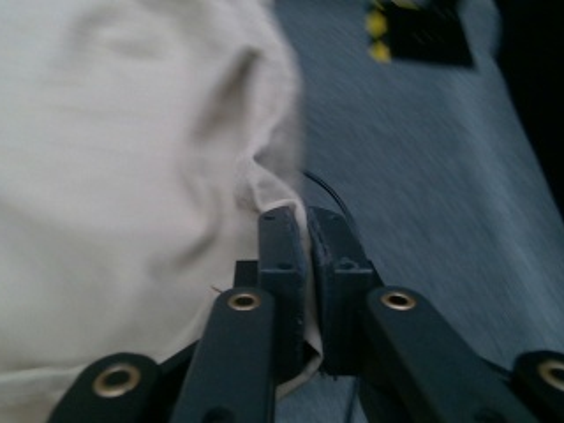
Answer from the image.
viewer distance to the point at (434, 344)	5.8 cm.
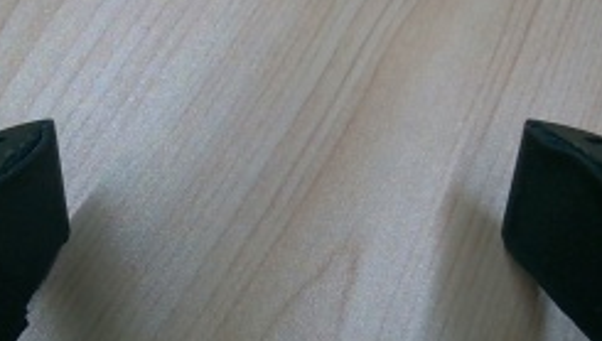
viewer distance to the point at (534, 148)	8.5 cm.
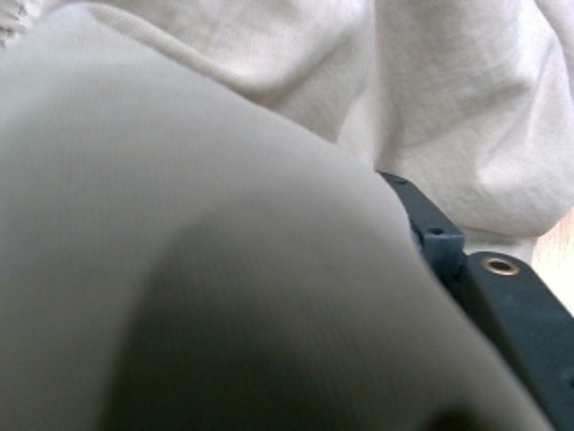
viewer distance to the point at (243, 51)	12.0 cm.
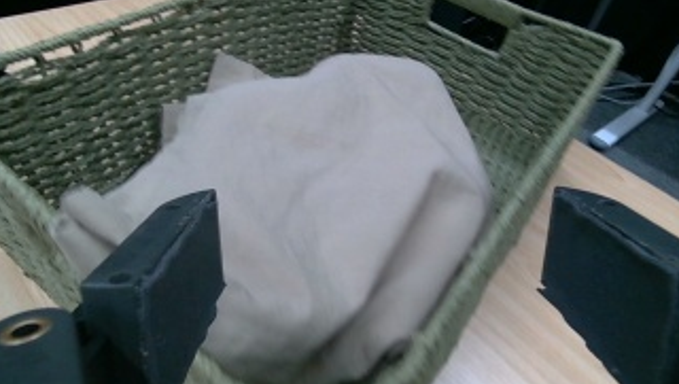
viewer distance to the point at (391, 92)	33.6 cm.
